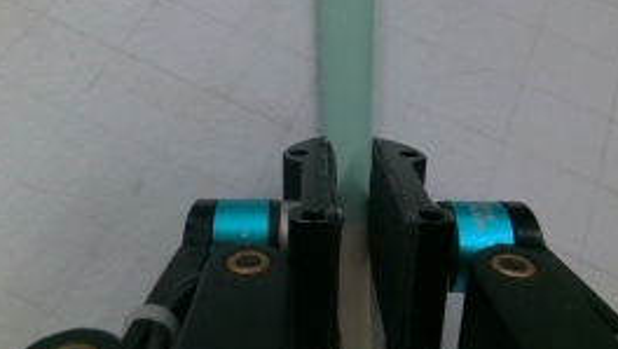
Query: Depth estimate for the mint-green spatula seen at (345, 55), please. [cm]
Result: Looks like 12.6 cm.
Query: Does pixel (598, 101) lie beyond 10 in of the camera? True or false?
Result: False.
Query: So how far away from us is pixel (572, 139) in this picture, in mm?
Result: Roughly 127 mm.
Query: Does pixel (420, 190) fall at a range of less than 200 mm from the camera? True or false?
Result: True.
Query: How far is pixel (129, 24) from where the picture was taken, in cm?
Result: Roughly 13.0 cm from the viewpoint.
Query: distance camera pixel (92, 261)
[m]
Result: The depth is 0.106 m.
